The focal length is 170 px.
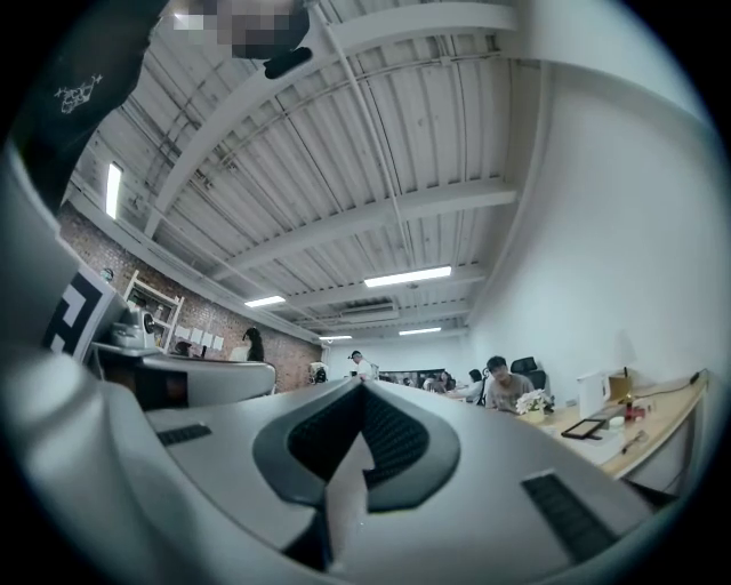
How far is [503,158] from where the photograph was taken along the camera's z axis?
4.428 ft

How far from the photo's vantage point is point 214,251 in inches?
108.53

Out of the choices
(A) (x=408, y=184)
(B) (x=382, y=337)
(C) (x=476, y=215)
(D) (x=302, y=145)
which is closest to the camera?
(D) (x=302, y=145)

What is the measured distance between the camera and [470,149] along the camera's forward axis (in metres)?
1.356

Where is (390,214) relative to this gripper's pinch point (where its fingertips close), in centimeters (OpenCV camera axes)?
(27.7, -94.5, 174.0)

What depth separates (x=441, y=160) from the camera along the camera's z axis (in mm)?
1514

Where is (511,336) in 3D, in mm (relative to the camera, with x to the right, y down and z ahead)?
(2355, 704, 2290)

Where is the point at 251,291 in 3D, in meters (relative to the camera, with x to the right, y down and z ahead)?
(-2.978, -0.033, 4.045)

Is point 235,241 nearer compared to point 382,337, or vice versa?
point 235,241

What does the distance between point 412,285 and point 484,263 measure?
155.6cm

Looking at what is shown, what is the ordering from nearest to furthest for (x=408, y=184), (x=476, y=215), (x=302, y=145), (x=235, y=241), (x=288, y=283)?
(x=302, y=145) < (x=408, y=184) < (x=476, y=215) < (x=235, y=241) < (x=288, y=283)

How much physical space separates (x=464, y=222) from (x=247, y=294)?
16.837ft

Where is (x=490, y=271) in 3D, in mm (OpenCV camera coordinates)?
(2210, -388, 2682)

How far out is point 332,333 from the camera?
561.3 centimetres

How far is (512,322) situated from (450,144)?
2.618 m

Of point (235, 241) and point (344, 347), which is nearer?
point (235, 241)

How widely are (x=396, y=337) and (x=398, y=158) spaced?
474.8 cm

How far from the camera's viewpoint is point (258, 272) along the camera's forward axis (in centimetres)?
343.8

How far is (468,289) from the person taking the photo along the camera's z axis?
401.8 centimetres

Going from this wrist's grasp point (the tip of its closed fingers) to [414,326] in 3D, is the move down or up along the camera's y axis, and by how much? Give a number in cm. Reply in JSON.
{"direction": "down", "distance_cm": 98.9}

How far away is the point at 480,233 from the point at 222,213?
402.0 centimetres

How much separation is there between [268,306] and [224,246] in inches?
86.83

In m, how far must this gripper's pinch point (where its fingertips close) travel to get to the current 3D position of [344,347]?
6.012

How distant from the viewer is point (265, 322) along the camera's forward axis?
15.167 feet

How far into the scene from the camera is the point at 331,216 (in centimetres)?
218.9

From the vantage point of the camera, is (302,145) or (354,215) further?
(354,215)

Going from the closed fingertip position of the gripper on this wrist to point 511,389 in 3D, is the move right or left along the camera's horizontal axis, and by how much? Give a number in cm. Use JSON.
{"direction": "right", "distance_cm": 151.5}
